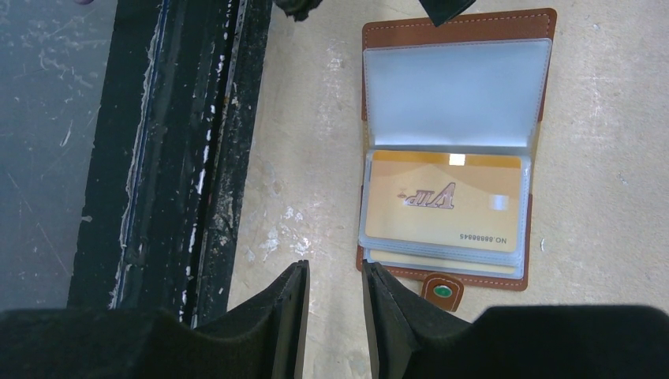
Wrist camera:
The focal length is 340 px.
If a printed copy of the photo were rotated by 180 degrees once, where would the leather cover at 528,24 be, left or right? left
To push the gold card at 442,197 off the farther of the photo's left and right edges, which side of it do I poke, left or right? right
